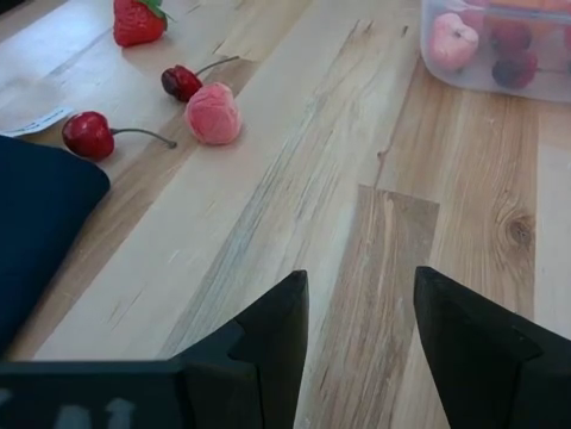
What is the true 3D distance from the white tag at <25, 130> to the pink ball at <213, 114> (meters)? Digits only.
0.104

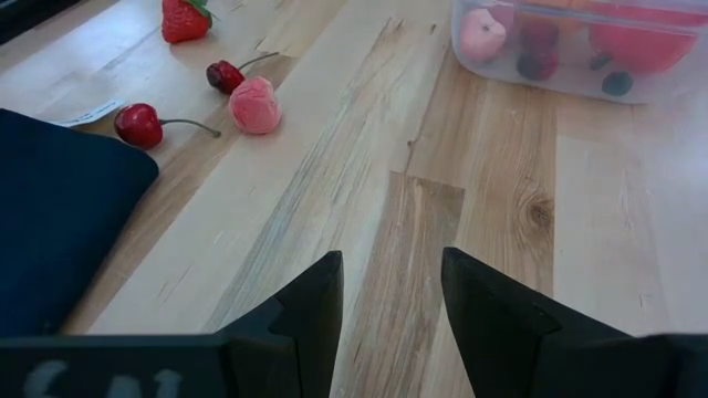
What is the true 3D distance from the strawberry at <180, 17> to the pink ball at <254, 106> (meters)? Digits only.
0.124

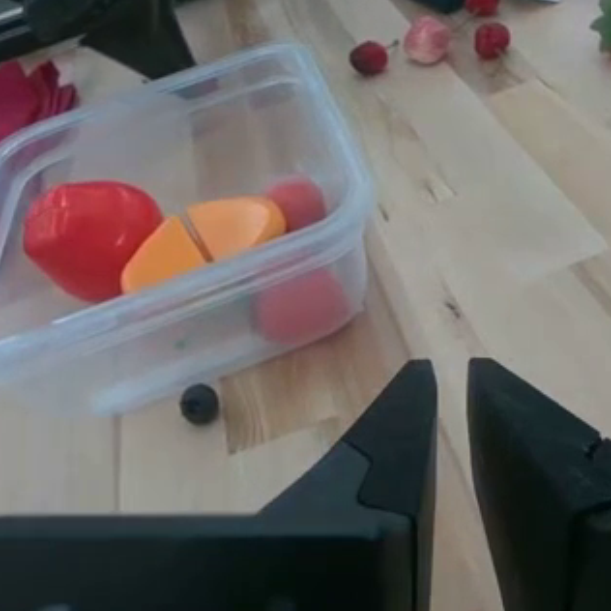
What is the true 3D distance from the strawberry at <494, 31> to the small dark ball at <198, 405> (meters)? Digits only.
0.294

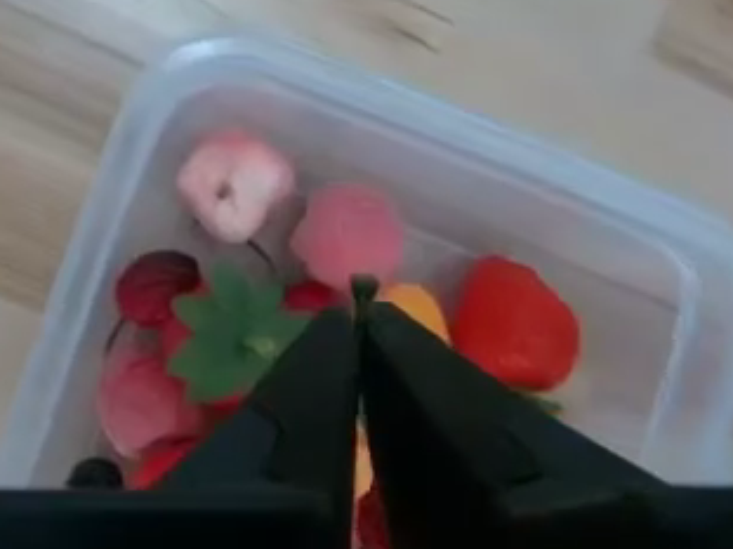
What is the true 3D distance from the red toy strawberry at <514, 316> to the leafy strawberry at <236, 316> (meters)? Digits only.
0.080

